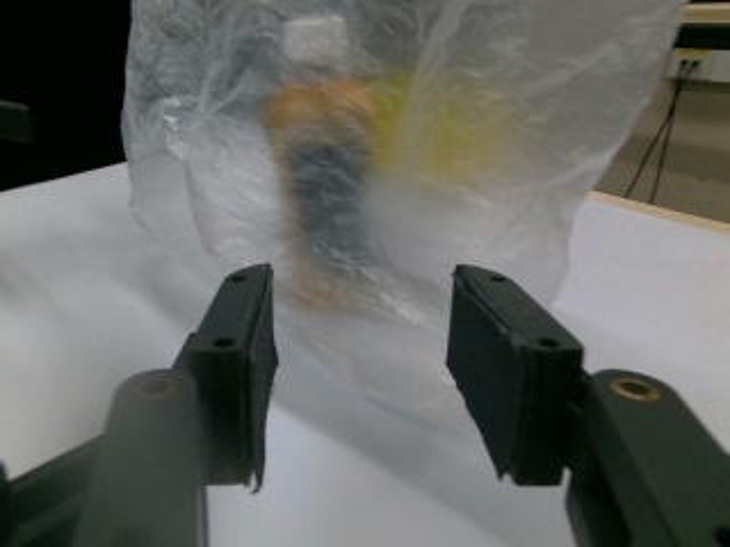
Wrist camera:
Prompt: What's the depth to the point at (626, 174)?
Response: Its depth is about 1480 mm.

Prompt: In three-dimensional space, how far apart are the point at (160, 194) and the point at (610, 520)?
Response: Looks like 310 mm.

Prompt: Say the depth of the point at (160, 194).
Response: Somewhere near 315 mm.

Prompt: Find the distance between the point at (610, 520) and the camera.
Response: Its depth is about 65 mm.

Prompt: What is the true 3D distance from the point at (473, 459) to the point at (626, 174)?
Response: approx 1482 mm

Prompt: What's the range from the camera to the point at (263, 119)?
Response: The camera is 246 mm from the point at (263, 119).

